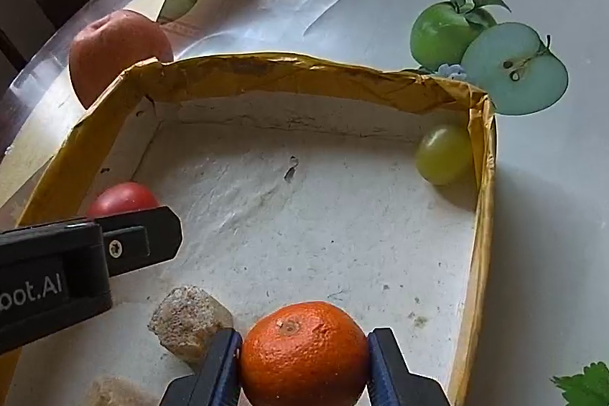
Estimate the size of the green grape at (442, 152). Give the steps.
Actual span ≈ 2.2 cm
Endpoints: (431, 130), (456, 179)
Span in the image = sqrt((456 - 431)^2 + (179 - 130)^2) = 55 px
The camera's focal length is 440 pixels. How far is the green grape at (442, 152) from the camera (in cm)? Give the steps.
Depth = focal length * actual span / span in the image = 440 * 2.2 / 55 = 17.6 cm
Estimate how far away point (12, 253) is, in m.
0.058
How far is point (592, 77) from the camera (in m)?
0.181
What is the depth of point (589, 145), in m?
0.173
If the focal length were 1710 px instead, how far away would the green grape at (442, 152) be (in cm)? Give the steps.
Depth = focal length * actual span / span in the image = 1710 * 2.2 / 55 = 68.4 cm
